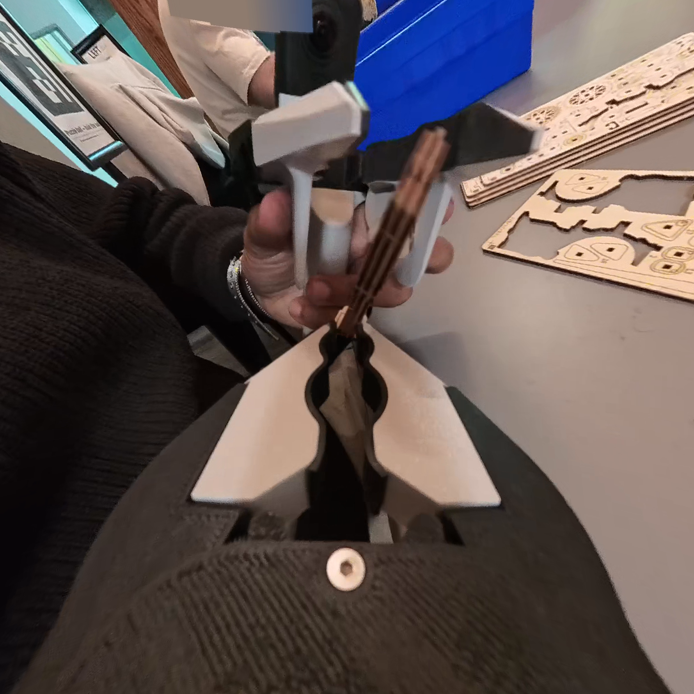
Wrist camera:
Question: Who's closer to the camera, the blue bin seen at <451, 59> or the cut-out plywood sheet seen at <622, 237>?
Answer: cut-out plywood sheet

Question: Taking depth into account, what's the distance between the blue bin seen at <451, 59> and the cut-out plywood sheet seen at <622, 237>, in m? Digits only.
Answer: 0.303

Question: Work out how far the grey table seen at <541, 423> is from the camera's viewpoint. Measure in m. Digits only.
Answer: 0.151

Question: Could you work out the distance between the grey table seen at <541, 423> and pixel <265, 496>, in m? Digits only.
Answer: 0.141

Question: Given pixel <393, 440> and pixel <167, 105>, return the one closer to the camera.
Answer: pixel <393, 440>

